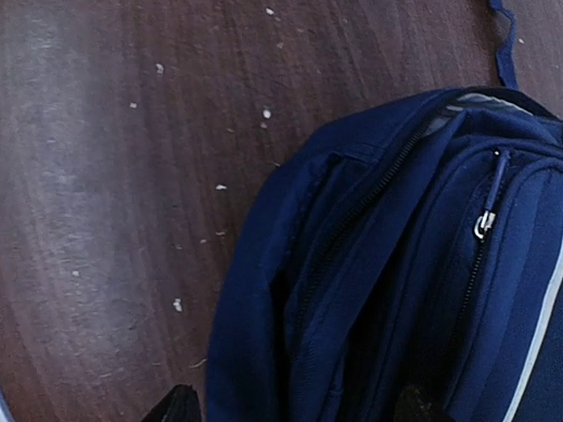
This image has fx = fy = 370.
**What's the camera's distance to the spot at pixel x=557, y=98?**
24.8 cm

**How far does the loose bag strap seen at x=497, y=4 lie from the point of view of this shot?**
22.9 cm

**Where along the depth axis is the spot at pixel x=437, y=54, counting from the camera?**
21.4 cm

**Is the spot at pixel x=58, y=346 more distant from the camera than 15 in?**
no

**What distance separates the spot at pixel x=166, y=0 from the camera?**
17.1 cm

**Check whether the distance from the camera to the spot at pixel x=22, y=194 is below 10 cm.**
no

